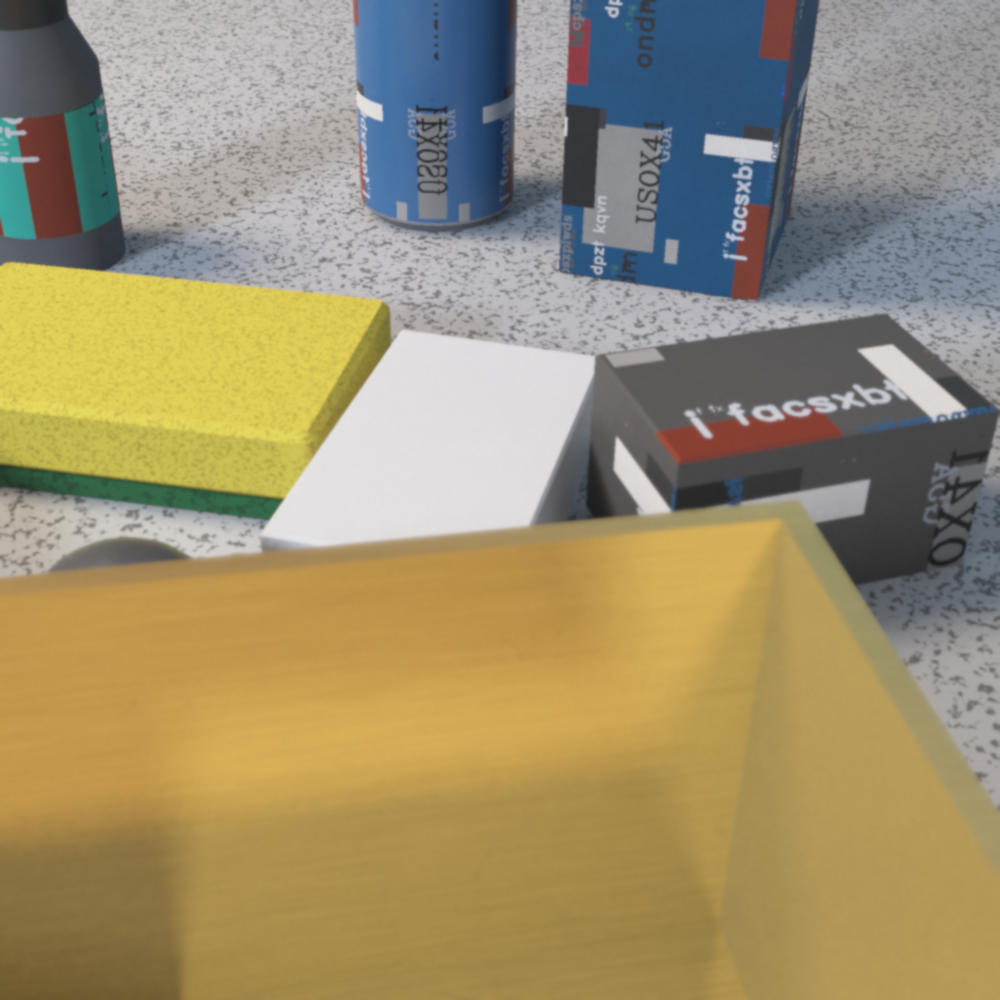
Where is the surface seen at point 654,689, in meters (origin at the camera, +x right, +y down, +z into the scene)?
(0.022, 0.027, 0.206)

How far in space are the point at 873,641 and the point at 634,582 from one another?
0.116ft

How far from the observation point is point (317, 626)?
188mm

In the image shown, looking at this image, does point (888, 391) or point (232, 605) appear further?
point (888, 391)

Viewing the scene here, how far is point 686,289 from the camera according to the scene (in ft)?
1.455

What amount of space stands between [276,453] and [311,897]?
13.3 centimetres

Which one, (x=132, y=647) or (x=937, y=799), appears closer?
(x=937, y=799)

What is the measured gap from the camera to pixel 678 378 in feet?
1.024

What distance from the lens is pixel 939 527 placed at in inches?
12.54

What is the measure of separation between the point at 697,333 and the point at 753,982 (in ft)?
0.772

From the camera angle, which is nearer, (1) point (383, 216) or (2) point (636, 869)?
(2) point (636, 869)

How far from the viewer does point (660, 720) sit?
210 millimetres

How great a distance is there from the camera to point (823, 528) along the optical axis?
0.307 m

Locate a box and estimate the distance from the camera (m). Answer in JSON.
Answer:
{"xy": [799, 436], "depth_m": 0.293}

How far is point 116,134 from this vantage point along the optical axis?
551 mm

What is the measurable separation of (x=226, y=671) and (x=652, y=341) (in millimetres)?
252

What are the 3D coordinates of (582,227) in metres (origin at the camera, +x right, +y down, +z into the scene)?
(0.026, -0.085, 0.443)

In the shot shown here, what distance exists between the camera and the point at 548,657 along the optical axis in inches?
7.81
